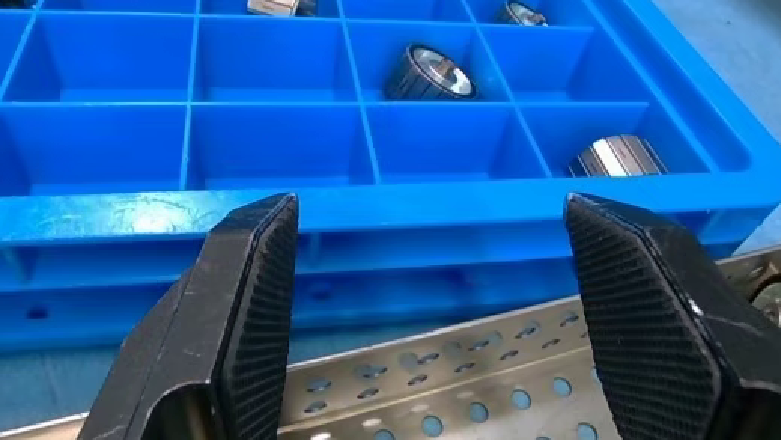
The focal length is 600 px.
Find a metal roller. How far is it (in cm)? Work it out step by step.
Pixel: (425, 76)
Endpoints: (393, 73), (465, 73)
Apparent span = 465 - 393 = 72 px
Actual span ≈ 2.9 cm
Distance from the camera = focal length × actual span / apparent span = 600 × 2.9 / 72 = 24.2 cm
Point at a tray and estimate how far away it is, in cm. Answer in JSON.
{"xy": [217, 121], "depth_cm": 18.9}
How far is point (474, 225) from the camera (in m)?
0.15
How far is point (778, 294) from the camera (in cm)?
19.0
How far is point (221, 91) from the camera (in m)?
0.23
